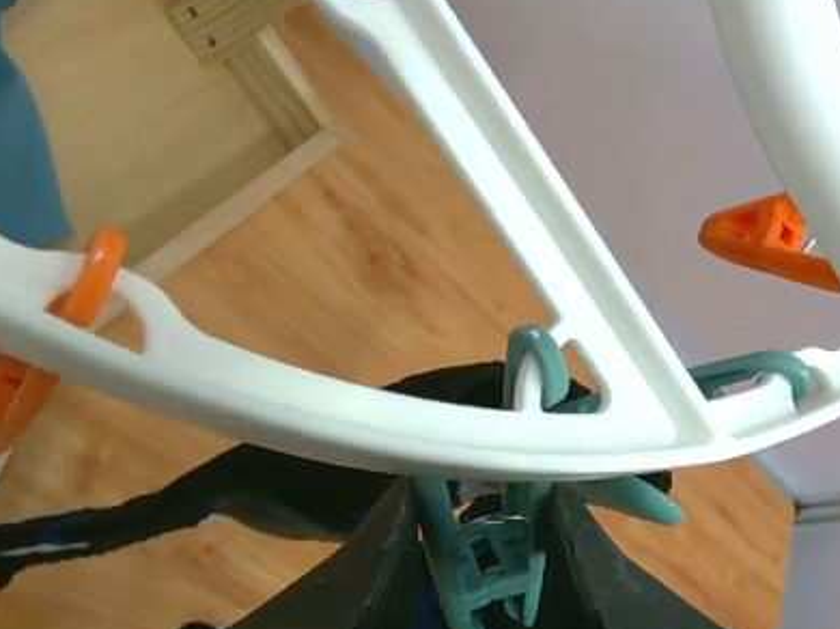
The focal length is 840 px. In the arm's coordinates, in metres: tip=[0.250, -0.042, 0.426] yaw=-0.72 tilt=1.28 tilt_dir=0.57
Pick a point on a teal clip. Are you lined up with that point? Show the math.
Teal clip: at (479, 591)
Going straight down, the gripper lands at: (482, 507)
Error right in the image ≈ -0.003 m
Error up in the image ≈ -0.015 m
Image right, in the arm's axes = (cos(yaw), sin(yaw)) = (cos(-0.72), sin(-0.72)) = (0.752, -0.659)
Image up, in the arm's axes = (-sin(yaw), cos(yaw)) = (0.659, 0.752)
Move = error right * image right + error up * image up = -0.003 * (0.752, -0.659) + (-0.015) * (0.659, 0.752) = (-0.012, -0.009) m
Target = tip + move = (0.250, -0.042) + (-0.012, -0.009) = (0.238, -0.051) m
Distance to move = sqrt((-0.012)^2 + (-0.009)^2) = 0.015 m
Lined up (within 0.02 m)? 0.015 < 0.02, so yes
